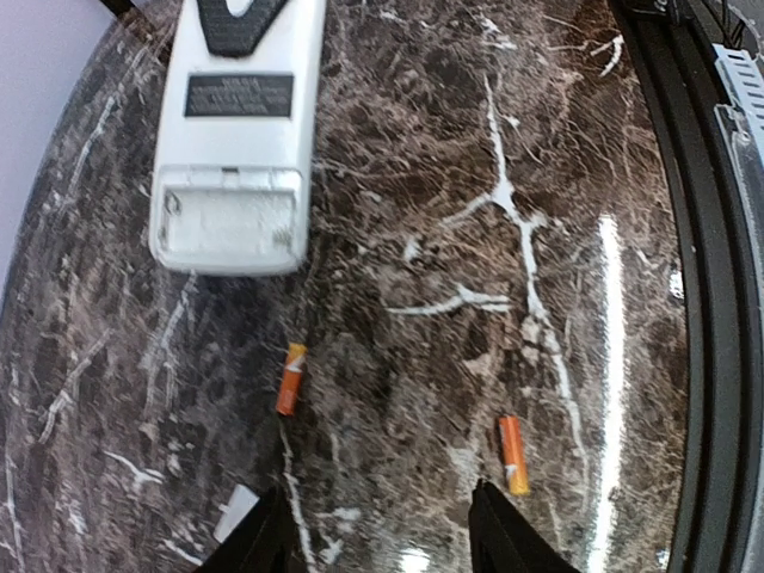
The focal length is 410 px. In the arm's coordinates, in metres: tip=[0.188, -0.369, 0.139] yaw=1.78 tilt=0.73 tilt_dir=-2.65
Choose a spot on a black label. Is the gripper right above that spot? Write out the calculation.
Black label: at (216, 96)
Spot straight below the gripper: (438, 447)
Error right in the image ≈ -0.050 m
Error up in the image ≈ 0.122 m
Image right, in the arm's axes = (cos(yaw), sin(yaw)) = (cos(1.78), sin(1.78)) = (-0.208, 0.978)
Image up, in the arm's axes = (-sin(yaw), cos(yaw)) = (-0.978, -0.208)
Move = error right · image right + error up · image up = -0.050 · (-0.208, 0.978) + 0.122 · (-0.978, -0.208) = (-0.109, -0.074) m
Target = tip + move = (0.188, -0.369) + (-0.109, -0.074) = (0.079, -0.443) m
Length of the move = √((-0.109)² + (-0.074)²) = 0.132 m
Lined up (within 0.02 m)? 0.132 ≥ 0.02, so no
